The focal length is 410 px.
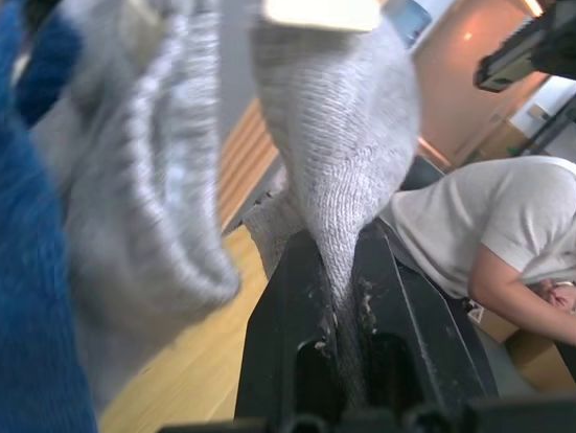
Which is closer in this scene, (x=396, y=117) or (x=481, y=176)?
(x=396, y=117)

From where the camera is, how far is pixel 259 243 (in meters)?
0.108

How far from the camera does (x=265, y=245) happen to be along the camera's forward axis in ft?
0.351

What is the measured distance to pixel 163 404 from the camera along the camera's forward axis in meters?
0.270

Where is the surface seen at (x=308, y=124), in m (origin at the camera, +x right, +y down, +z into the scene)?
(0.004, -0.018, 0.082)

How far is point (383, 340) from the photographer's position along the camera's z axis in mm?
60

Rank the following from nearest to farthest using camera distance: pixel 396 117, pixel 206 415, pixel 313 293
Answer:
pixel 313 293
pixel 396 117
pixel 206 415

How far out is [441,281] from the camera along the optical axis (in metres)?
1.004

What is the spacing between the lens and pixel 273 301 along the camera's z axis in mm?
71

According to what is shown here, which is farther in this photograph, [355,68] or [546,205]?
[546,205]

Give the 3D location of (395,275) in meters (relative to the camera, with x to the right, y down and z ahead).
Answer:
(0.018, 0.010, 0.068)

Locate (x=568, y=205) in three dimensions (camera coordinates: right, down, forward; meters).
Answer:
(0.578, -0.023, 0.836)

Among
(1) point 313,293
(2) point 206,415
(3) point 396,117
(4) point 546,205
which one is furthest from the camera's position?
(4) point 546,205

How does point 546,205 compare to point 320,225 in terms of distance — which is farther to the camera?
point 546,205

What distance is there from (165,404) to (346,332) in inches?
9.50

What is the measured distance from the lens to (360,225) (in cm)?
8.1

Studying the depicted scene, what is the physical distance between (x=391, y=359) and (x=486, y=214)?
96.4 cm

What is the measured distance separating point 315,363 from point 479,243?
0.964m

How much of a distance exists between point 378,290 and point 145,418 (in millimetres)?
243

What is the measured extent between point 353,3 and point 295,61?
1.7cm

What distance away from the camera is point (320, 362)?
0.061 metres

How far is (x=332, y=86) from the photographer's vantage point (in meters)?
0.081

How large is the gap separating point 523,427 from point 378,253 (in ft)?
0.110
